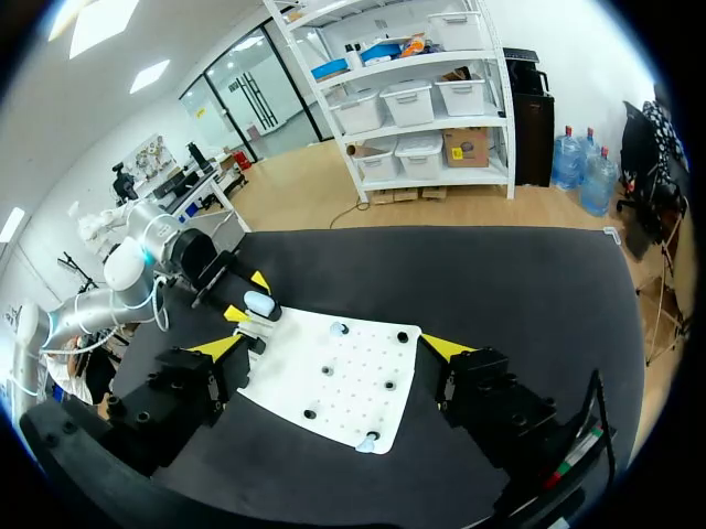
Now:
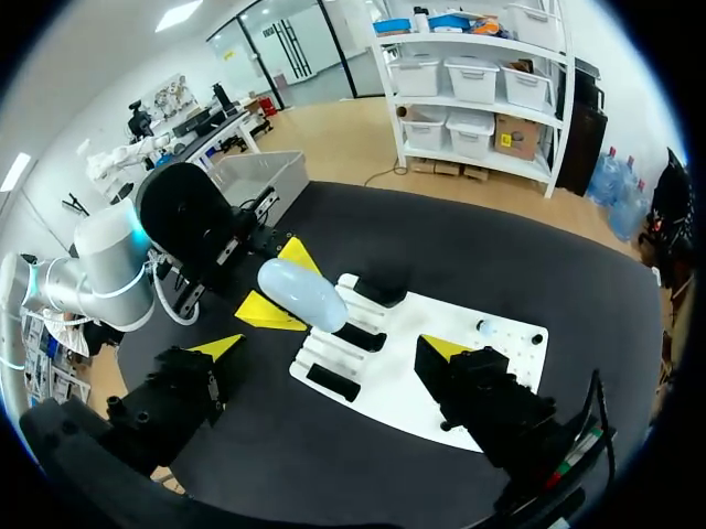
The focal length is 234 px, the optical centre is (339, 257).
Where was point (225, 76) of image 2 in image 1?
[200, 134]
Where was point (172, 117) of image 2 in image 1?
[154, 177]
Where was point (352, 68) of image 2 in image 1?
[314, 113]
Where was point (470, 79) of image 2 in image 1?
[406, 104]
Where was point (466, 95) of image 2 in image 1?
[405, 120]
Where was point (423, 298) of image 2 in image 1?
[301, 312]
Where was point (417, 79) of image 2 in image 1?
[359, 116]
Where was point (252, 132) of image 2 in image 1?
[227, 189]
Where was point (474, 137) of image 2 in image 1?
[423, 158]
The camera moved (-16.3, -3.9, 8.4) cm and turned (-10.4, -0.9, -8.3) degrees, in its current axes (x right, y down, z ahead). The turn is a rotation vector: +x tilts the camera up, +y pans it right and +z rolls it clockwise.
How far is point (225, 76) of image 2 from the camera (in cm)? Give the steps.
In image 1: (200, 134)
Lens distortion: too large to triangulate
Depth ≈ 321.8 cm
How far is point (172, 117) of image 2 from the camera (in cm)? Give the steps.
In image 1: (154, 177)
Lens distortion: too large to triangulate
Depth ≈ 274.9 cm
